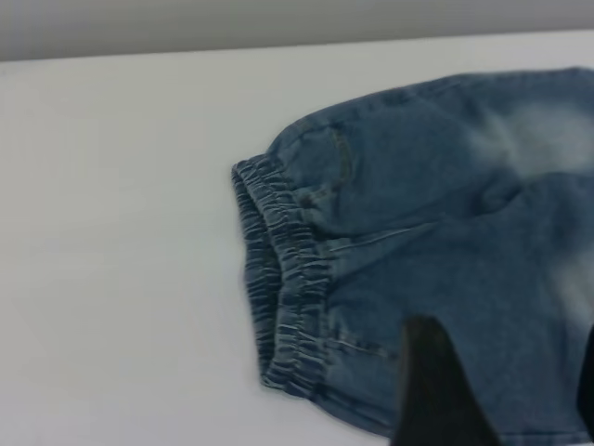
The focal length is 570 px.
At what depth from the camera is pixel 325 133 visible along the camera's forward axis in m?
0.601

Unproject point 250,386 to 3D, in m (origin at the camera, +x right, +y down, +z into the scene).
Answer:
(-0.043, 0.128, 0.462)

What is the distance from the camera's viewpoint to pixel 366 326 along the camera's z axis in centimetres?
47.6

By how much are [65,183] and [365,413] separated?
35.4 centimetres

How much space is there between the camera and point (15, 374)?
0.456 meters

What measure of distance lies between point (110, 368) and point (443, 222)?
1.053ft

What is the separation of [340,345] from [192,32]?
1.489 ft

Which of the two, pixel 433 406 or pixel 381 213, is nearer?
pixel 433 406

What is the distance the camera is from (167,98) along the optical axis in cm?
62.5

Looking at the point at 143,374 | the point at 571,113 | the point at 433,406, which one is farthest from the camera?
the point at 571,113

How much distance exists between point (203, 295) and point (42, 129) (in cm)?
25.7

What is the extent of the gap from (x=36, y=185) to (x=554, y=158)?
1.717ft

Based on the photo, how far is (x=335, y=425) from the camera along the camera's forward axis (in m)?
0.450

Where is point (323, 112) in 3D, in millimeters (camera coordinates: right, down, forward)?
(22, -127, 618)

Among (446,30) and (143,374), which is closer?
(143,374)

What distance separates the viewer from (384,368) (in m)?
0.459

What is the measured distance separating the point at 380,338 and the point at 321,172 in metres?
0.183

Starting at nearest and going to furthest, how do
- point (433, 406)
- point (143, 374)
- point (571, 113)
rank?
1. point (433, 406)
2. point (143, 374)
3. point (571, 113)

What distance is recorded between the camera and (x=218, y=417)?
0.449m

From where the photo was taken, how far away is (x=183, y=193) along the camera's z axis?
1.835 feet

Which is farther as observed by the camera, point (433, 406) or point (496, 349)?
point (496, 349)

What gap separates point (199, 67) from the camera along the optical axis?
25.83 inches

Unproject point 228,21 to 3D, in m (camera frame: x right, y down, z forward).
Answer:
(-0.092, -0.258, 0.709)
